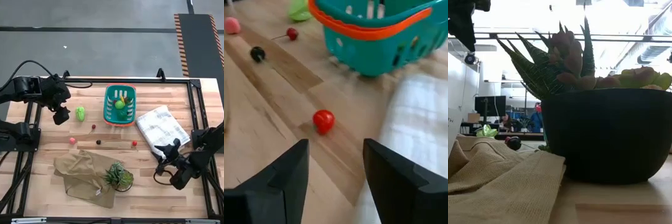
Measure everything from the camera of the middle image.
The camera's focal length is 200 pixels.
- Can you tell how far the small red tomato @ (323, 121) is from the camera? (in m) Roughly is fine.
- 0.22 m
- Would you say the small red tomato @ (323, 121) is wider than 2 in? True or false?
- false
